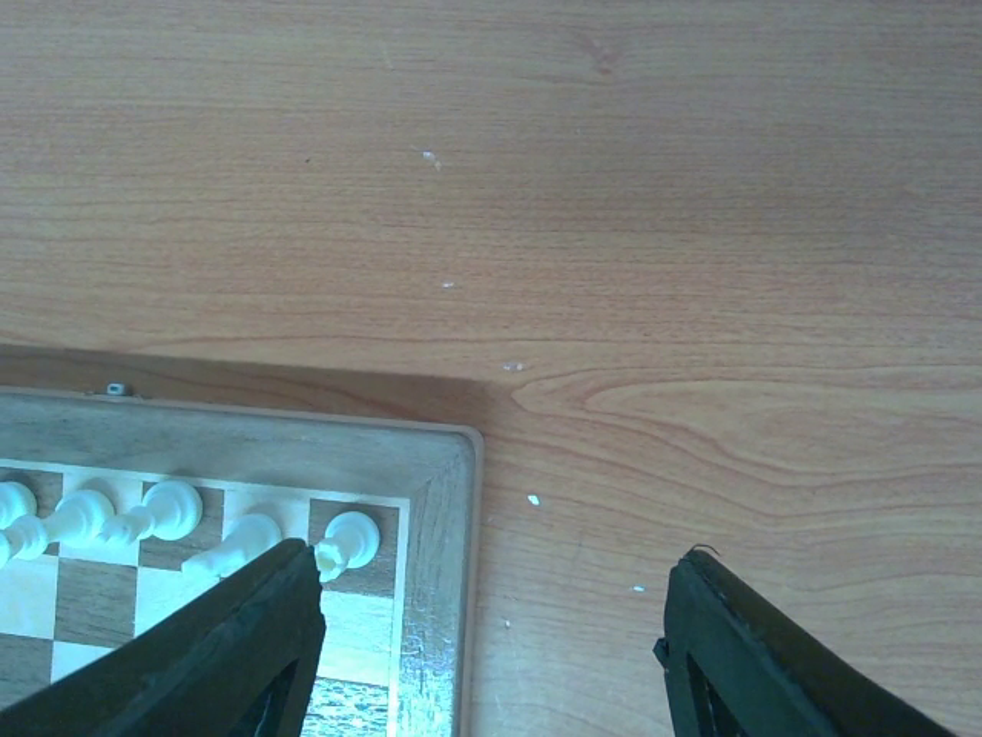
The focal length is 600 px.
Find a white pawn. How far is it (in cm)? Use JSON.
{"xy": [253, 533], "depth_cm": 19.2}
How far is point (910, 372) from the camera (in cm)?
19.8
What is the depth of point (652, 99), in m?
0.208
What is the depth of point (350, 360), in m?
0.222
